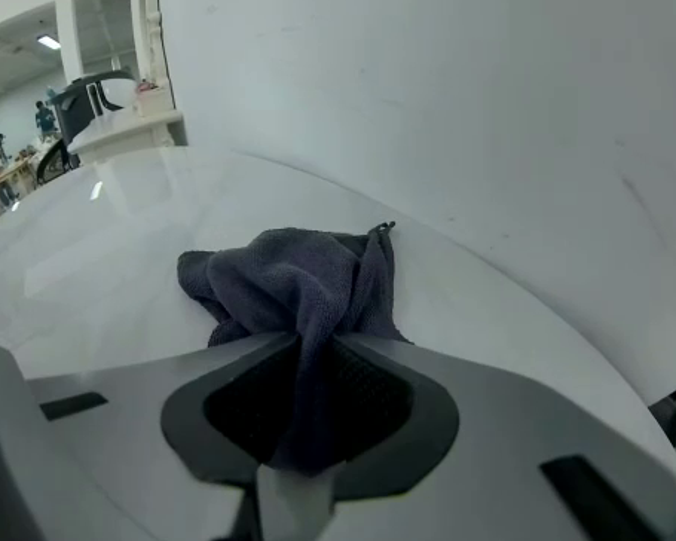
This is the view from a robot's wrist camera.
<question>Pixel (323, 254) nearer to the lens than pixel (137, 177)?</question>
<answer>Yes</answer>
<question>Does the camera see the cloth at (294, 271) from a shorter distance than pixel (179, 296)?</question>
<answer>Yes</answer>
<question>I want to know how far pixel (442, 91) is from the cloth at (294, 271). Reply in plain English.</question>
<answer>About 16.1 cm.</answer>
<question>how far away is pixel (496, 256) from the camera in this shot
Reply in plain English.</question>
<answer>16.5 cm from the camera.</answer>
